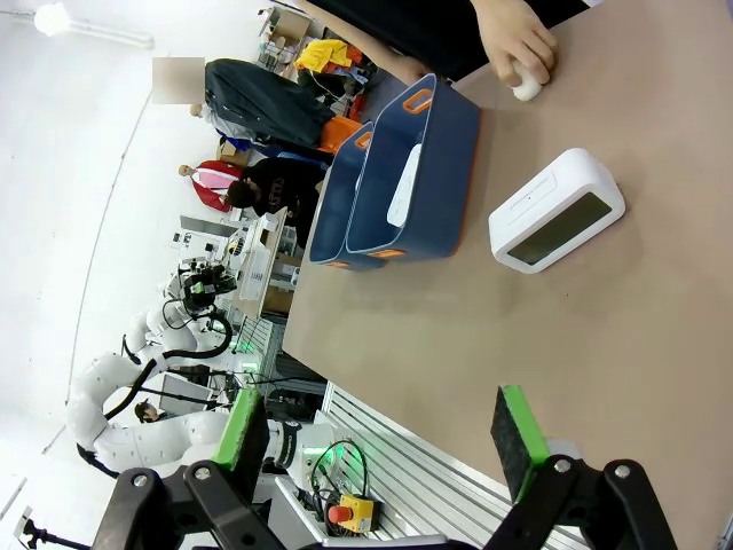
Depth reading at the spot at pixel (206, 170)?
approximately 459.5 cm
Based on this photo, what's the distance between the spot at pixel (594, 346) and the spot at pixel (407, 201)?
approximately 35.7 cm
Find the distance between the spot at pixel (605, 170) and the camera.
approximately 33.9 cm
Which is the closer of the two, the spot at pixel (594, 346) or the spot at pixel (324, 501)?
the spot at pixel (594, 346)
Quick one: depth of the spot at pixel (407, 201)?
approximately 60.7 cm
